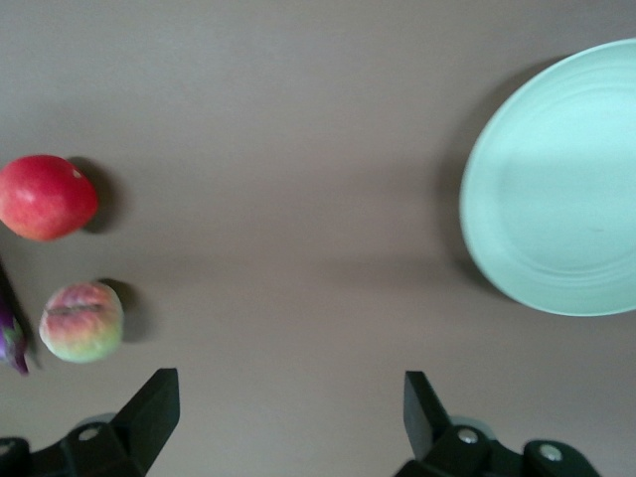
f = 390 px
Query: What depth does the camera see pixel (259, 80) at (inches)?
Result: 13.3 inches
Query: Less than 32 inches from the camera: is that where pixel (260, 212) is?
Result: Yes
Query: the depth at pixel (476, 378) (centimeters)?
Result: 40.7 centimeters
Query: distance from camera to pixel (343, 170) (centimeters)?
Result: 35.4 centimeters
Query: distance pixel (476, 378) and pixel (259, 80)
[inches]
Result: 14.5 inches
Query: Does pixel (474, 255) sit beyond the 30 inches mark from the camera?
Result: No
